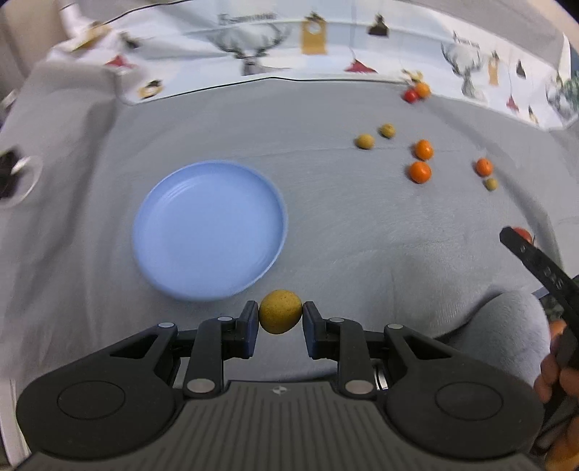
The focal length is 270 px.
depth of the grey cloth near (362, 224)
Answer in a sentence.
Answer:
The grey cloth near (362, 224) sits about 14.0 inches away.
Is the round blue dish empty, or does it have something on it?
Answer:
The round blue dish is empty.
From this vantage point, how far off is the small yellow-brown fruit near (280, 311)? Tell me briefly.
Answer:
Close to 5.3 inches.
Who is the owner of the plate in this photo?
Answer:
The photo doesn't show who owns the plate, so I can't tell.
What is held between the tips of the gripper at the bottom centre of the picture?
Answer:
It is a small, round, yellow-brown fruit.
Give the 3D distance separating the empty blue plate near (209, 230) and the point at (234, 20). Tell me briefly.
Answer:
Estimated: 19.0 inches.
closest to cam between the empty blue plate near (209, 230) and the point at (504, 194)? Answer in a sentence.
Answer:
The closer one is the empty blue plate near (209, 230).
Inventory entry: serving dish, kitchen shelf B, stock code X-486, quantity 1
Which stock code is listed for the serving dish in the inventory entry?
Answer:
Stock code X-486
